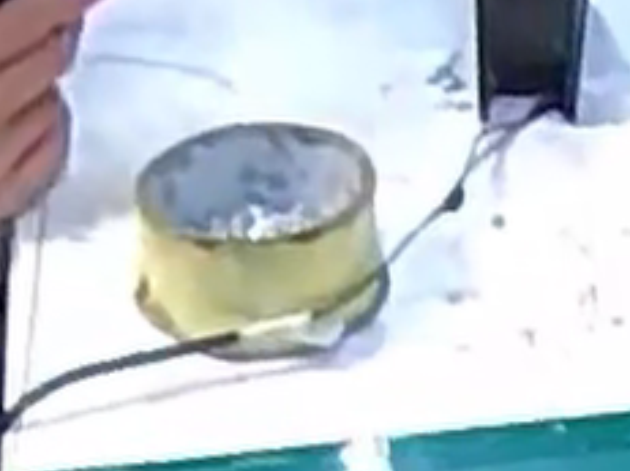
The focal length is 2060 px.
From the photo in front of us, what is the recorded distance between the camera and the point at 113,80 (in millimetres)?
908

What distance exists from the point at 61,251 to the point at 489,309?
0.169 m

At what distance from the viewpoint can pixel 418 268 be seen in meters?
0.756

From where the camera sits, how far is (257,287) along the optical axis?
710 mm

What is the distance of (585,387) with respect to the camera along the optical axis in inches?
27.42

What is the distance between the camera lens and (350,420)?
2.280 ft

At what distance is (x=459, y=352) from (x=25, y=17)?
0.700ft

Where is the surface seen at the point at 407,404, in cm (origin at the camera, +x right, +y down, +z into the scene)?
(3.1, 5.7, 69.1)

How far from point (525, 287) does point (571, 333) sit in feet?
0.080

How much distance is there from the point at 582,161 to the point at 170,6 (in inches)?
9.67

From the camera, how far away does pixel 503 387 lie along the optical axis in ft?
2.271

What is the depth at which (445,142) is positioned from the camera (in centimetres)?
85.9

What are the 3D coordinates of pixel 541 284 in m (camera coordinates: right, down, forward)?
(0.080, 0.017, 0.734)

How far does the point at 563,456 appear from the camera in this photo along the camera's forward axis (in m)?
0.660

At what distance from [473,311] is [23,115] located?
0.192 meters

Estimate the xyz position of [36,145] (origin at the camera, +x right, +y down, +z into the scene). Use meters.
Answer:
(-0.108, -0.035, 0.796)

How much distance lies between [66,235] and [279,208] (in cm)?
8.4

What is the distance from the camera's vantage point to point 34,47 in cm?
78.3
